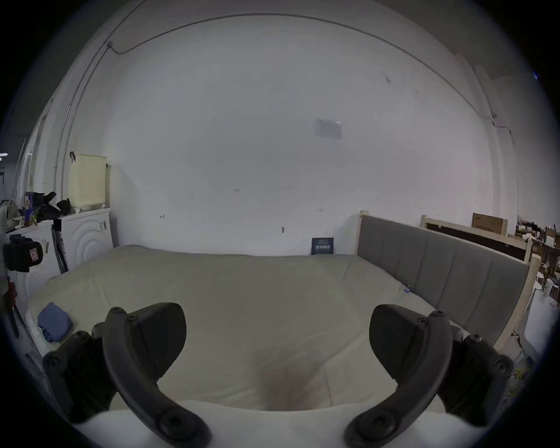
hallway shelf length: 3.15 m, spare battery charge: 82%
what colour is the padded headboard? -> The headboard is grey.
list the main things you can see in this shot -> A bed with a padded headboard, white appliances with round doors, a folded blue cloth-like item, a small dark sign or box, a white wall and two dark gripper fingers.
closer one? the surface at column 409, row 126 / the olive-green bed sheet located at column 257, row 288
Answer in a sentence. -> Measured from the camera, the closer of the surface at column 409, row 126 and the olive-green bed sheet located at column 257, row 288 is the olive-green bed sheet located at column 257, row 288.
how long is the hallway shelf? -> 3.15 m
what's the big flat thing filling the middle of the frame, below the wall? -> It's a bed or mattress with a plain cover on it.
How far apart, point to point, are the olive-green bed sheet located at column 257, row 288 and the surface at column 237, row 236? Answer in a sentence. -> The estimated distance from the surface at column 237, row 236 to the olive-green bed sheet located at column 257, row 288 is 555 millimetres.
